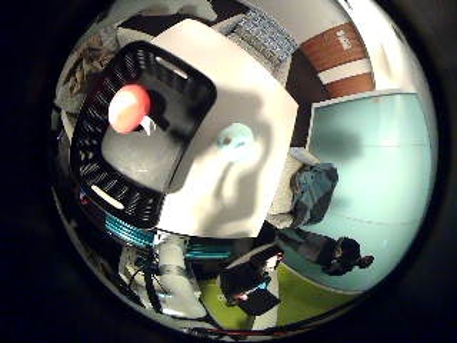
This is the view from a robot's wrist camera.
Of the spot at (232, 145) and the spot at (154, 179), the spot at (154, 179) is lower.
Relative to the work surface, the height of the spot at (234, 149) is 8.9cm.
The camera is 35.0cm above the work surface.
